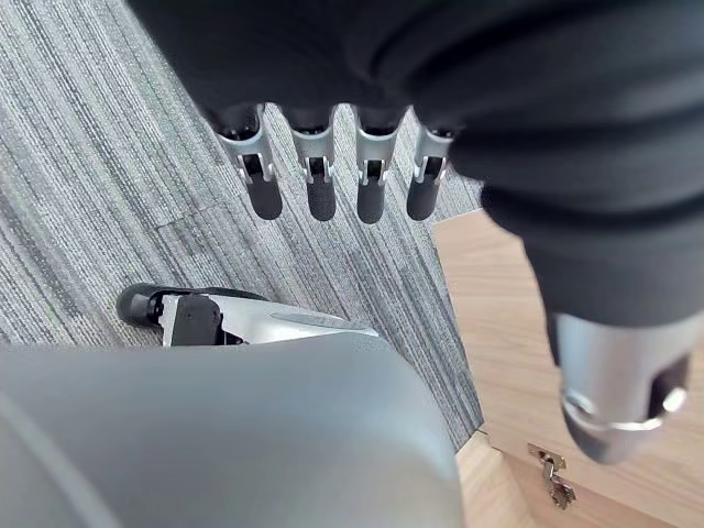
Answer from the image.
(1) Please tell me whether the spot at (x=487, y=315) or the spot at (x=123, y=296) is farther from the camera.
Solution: spot at (x=487, y=315)
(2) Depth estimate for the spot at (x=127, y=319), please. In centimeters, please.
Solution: 40.8
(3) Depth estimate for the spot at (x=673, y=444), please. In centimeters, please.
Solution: 35.8
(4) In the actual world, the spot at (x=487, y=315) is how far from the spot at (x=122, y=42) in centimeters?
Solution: 64.5
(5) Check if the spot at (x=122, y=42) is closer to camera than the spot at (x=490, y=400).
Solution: Yep
